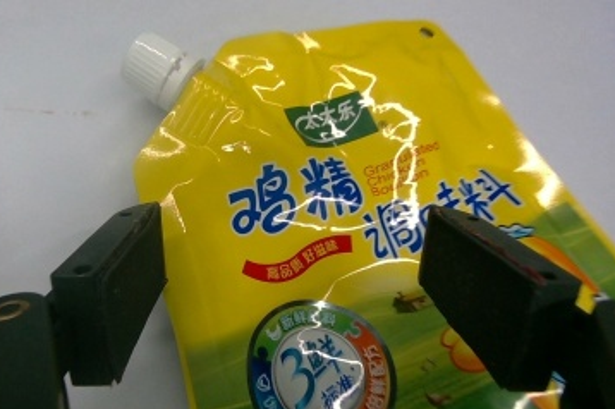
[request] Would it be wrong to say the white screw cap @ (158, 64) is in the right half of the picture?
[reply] yes
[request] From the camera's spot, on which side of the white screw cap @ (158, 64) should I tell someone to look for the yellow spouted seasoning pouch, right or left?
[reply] right
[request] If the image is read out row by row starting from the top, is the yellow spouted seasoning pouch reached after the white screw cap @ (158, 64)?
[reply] yes
